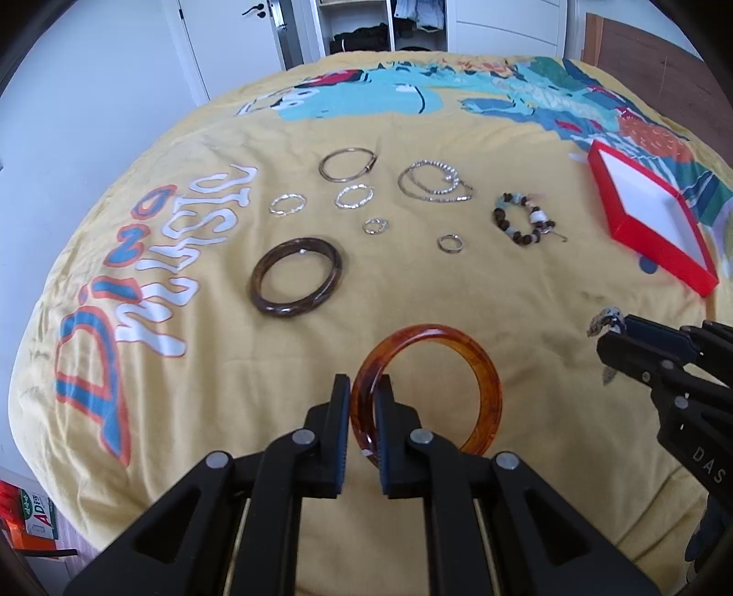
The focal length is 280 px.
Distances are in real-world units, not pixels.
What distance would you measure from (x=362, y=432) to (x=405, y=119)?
42.1 centimetres

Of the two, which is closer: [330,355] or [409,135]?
[330,355]

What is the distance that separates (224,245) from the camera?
24.0 centimetres

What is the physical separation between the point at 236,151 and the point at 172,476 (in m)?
0.431

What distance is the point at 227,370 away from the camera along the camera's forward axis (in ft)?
0.559

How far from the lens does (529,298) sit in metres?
0.184

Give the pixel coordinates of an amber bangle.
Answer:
(486, 380)

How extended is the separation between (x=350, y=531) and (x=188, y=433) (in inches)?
4.67

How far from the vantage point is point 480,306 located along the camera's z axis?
18.5cm

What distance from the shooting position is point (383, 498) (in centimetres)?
12.3

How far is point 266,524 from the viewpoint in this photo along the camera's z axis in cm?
4.4

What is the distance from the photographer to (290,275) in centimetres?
21.3

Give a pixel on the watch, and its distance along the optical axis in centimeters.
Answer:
(605, 319), 11.3 centimeters

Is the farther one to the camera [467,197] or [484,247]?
[467,197]

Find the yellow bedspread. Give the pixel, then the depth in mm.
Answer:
(220, 413), 154 mm

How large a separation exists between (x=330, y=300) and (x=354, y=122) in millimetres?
323

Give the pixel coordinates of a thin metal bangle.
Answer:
[345, 165]

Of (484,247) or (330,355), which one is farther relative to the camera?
(484,247)

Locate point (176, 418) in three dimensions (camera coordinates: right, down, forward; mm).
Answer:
(-129, 75, 152)

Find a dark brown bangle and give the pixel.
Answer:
(298, 281)

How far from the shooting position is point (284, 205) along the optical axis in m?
0.270

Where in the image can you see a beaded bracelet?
(522, 217)

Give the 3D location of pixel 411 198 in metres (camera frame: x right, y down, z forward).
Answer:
(0.047, -0.106, 0.254)
